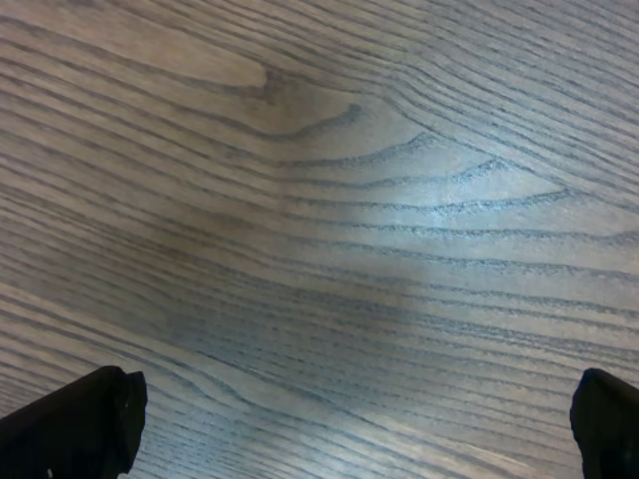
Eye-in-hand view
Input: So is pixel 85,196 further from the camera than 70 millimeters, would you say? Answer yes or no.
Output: Yes.
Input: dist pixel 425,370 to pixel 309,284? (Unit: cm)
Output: About 6.3 centimeters.
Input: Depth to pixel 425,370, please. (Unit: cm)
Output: About 18.6 centimeters.
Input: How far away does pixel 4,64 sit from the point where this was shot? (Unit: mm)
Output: About 179 millimeters.
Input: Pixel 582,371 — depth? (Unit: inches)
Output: About 7.2 inches.
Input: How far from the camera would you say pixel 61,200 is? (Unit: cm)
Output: About 18.4 centimeters.
